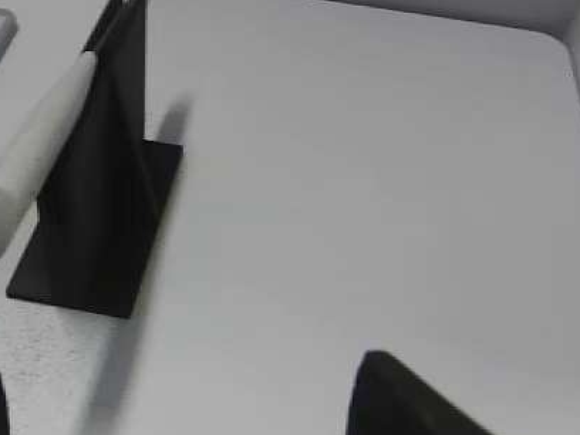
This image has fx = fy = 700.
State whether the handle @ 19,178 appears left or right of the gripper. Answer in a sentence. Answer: The handle @ 19,178 is positioned to the gripper's left.
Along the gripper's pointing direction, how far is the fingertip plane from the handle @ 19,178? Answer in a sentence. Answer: Along the gripper's pointing direction, the handle @ 19,178 lies ahead of the fingertips by 175 millimetres.
